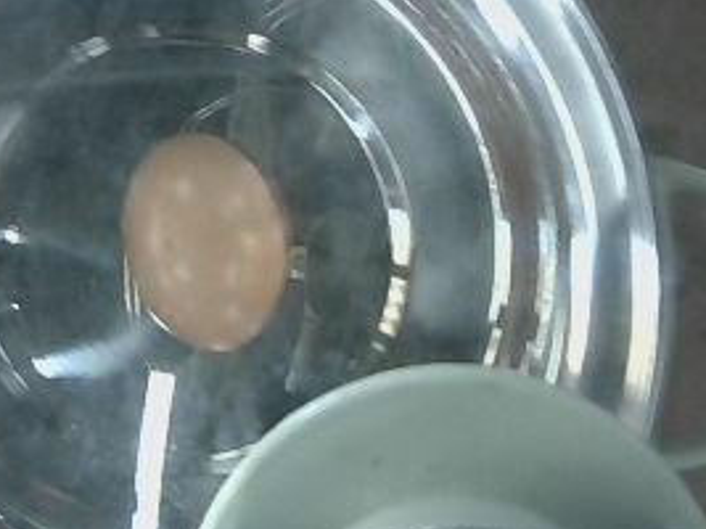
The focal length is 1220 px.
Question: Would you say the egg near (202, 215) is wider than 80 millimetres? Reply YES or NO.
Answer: NO

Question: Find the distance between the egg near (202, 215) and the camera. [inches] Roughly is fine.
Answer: about 11 inches

